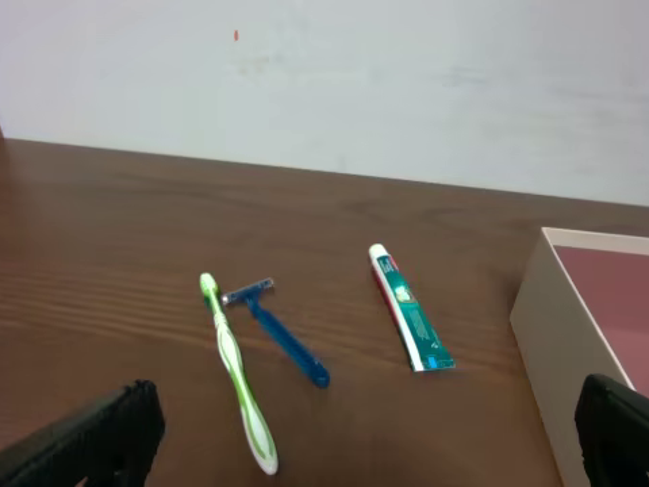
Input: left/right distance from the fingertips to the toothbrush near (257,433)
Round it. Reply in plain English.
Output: Taken left-right from the claw, the toothbrush near (257,433) is located 6 cm left.
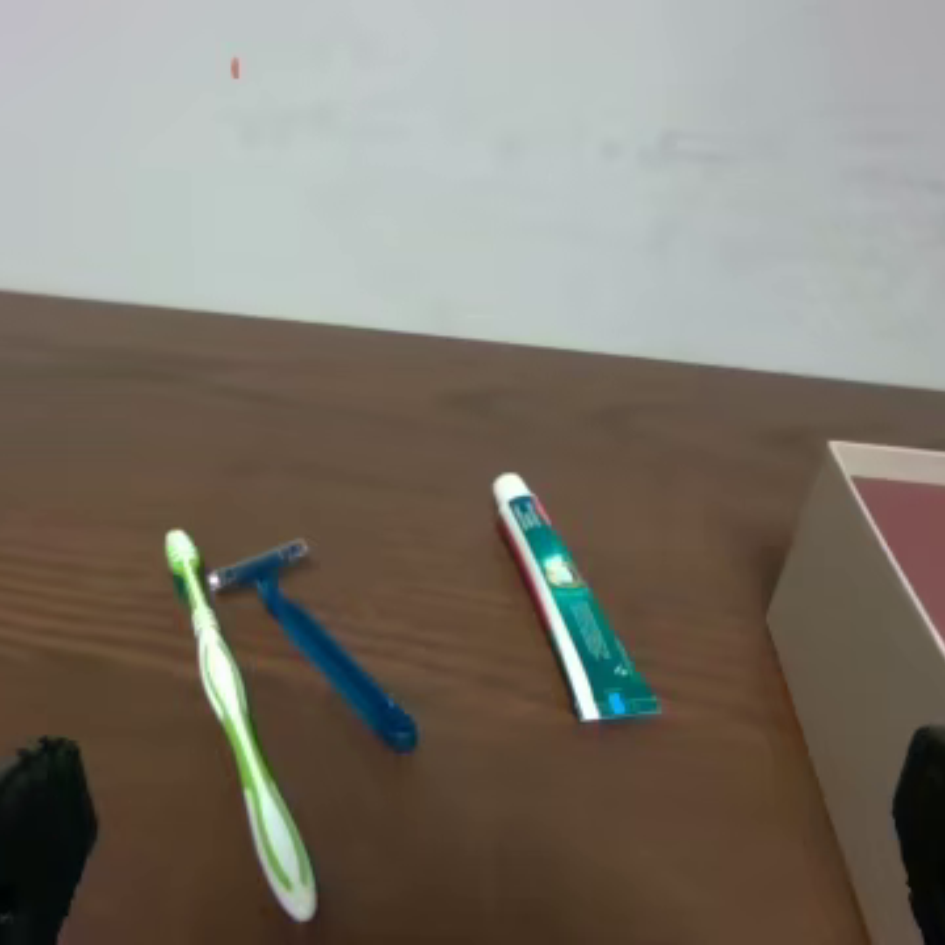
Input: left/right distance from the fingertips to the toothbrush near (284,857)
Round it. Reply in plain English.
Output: Taken left-right from the claw, the toothbrush near (284,857) is located 6 cm left.
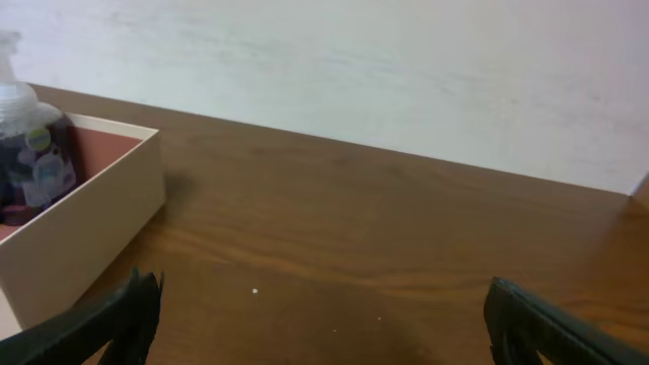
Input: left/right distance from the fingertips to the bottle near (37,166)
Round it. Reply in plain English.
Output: Taken left-right from the claw, the bottle near (37,166) is located 27 cm left.
